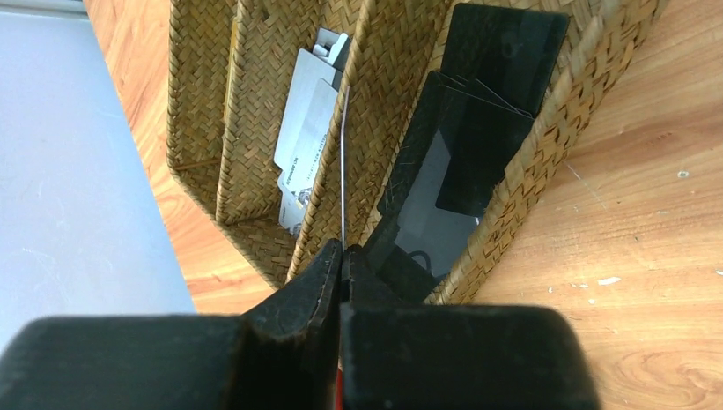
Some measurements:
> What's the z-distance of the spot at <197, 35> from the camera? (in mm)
274 millimeters
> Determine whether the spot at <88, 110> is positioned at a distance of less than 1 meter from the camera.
yes
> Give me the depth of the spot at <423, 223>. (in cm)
22.1 centimeters
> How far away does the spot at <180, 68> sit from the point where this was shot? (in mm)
275 millimeters
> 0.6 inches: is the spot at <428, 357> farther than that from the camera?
yes
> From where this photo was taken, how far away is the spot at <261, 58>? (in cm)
22.6 centimeters
